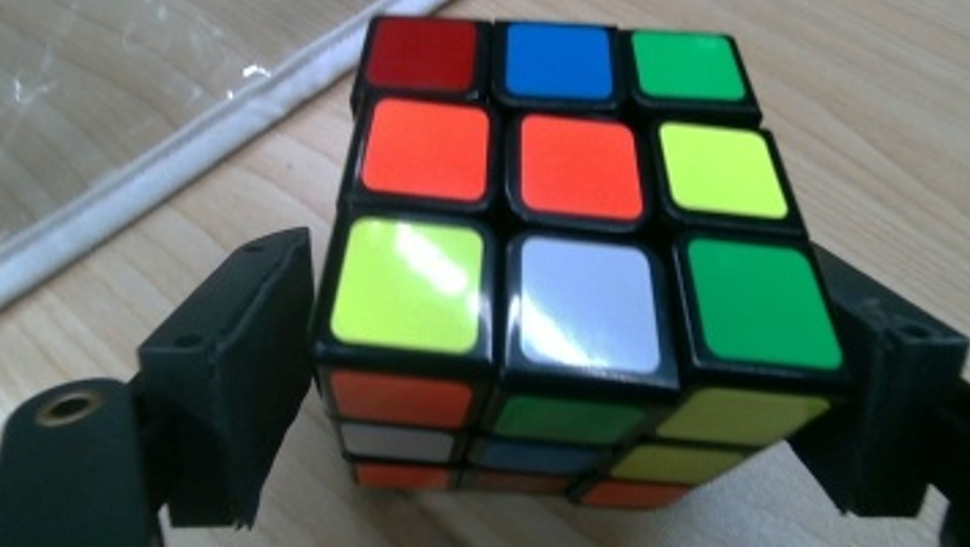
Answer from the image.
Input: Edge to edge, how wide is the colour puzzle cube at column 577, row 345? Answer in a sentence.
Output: A grasp on the colour puzzle cube at column 577, row 345 requires a jaw opening of about 5.1cm.
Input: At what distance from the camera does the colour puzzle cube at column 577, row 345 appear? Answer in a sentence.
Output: The camera sees the colour puzzle cube at column 577, row 345 at a depth of 5.6cm.
